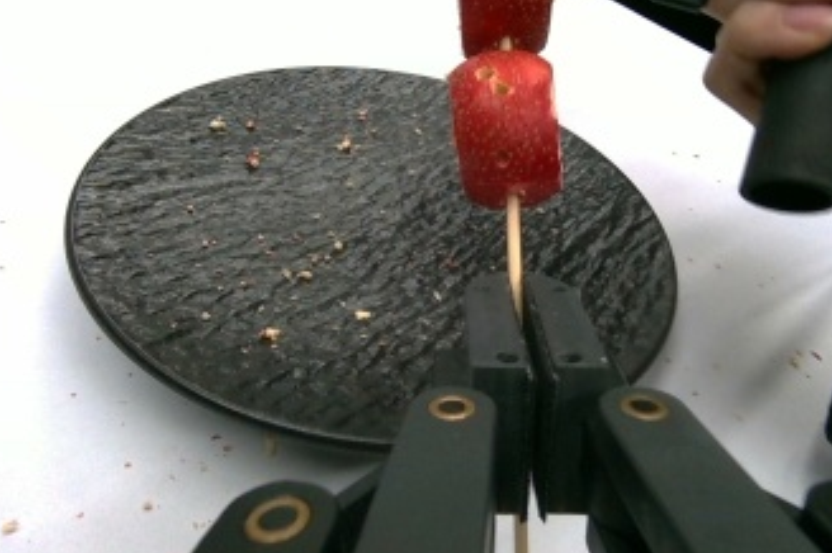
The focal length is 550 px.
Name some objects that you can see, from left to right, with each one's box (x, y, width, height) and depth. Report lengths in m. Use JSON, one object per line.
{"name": "black object", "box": [66, 68, 611, 381], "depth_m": 0.188}
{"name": "red strawberry", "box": [449, 51, 114, 157], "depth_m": 0.115}

